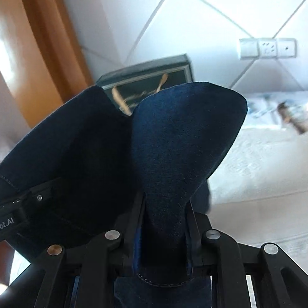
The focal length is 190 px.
<question>depth of the point at column 263, row 188
A) 30 centimetres B) 17 centimetres</question>
<answer>A</answer>
<question>how far apart the point at column 175, row 71 and the point at column 263, row 188
A) 35 centimetres B) 279 centimetres C) 70 centimetres D) 139 centimetres</question>
<answer>A</answer>
<question>depth from camera for the point at column 203, row 73
A) 68 centimetres B) 37 centimetres C) 20 centimetres D) 11 centimetres</question>
<answer>A</answer>
<question>which is nearer, the point at column 307, row 62 or the point at column 175, row 71
A) the point at column 307, row 62 B) the point at column 175, row 71</question>
<answer>B</answer>
<question>From this vantage point, how far off is the point at column 306, row 145?
A) 17 centimetres B) 32 centimetres</question>
<answer>B</answer>
<question>distance camera the point at column 150, row 32
A) 269 centimetres B) 127 centimetres C) 60 centimetres</question>
<answer>C</answer>
<question>Along the viewing direction, how far away is the point at column 23, row 81?
A) 129 centimetres B) 33 centimetres C) 65 centimetres</question>
<answer>C</answer>
